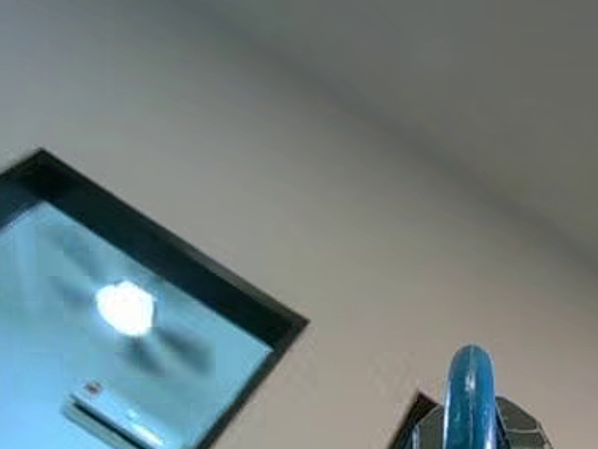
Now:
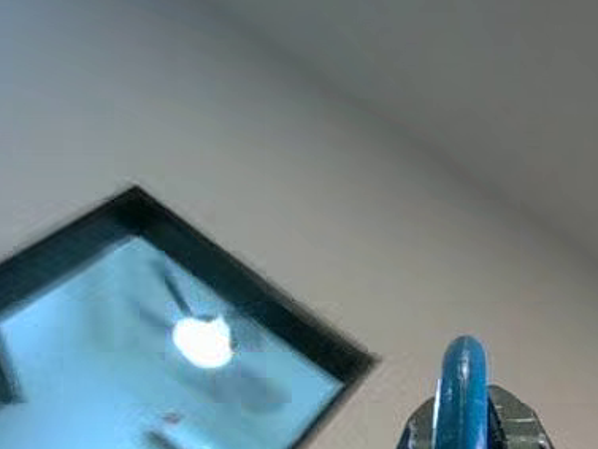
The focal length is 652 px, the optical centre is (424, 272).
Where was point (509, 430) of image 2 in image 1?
on the gripper
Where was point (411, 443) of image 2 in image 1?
on the gripper
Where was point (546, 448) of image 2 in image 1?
on the gripper
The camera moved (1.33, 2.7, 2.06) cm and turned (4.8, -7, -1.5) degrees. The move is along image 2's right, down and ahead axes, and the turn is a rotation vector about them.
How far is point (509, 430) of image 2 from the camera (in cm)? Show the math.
Match in image 1: it moves with the camera, so can't triangulate
Depth ≈ 9.1 cm
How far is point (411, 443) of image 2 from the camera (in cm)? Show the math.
Match in image 1: it moves with the camera, so can't triangulate
Depth ≈ 9.2 cm
